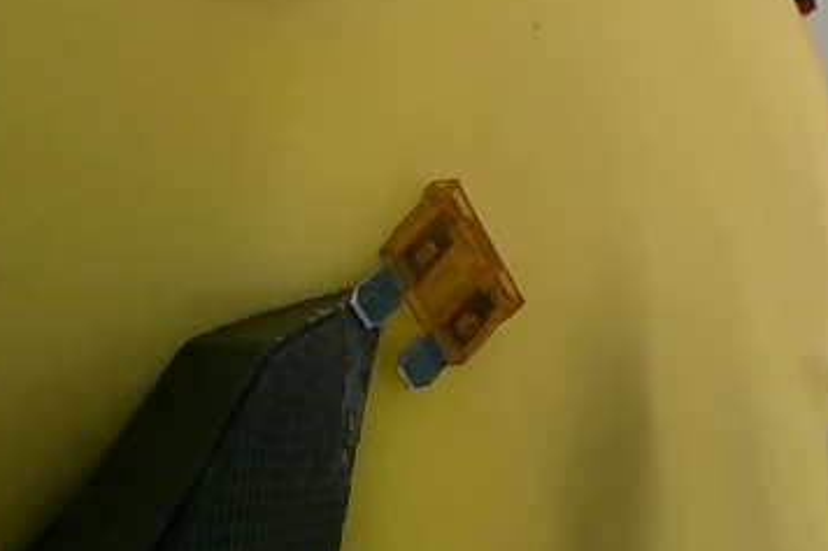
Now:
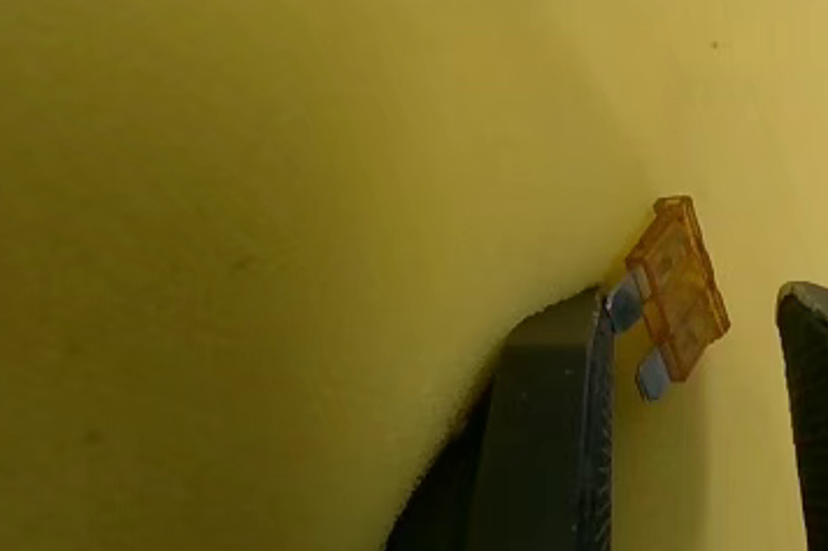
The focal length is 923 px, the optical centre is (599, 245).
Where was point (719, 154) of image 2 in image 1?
[536, 136]
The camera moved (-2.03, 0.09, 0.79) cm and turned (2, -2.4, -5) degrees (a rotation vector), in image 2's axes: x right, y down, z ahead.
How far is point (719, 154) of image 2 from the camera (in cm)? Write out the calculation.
Match in image 1: (536, 136)
Lens distortion: small
With the camera's turn undone = (536, 136) rotated by (-2, 2.4, 5) degrees = (583, 165)
Shift in x = 583 - 719 = -136 px
Pixels from centre = 583 - 599 = -16 px
Depth = (focal length * move right - pixels from centre * move ahead) / shift = (923 * (-2.03) - (-16) * 0.79) / (-136) = (-1873.69 - (-12.64)) / (-136) = -1861.05 / (-136) = 13.7 cm
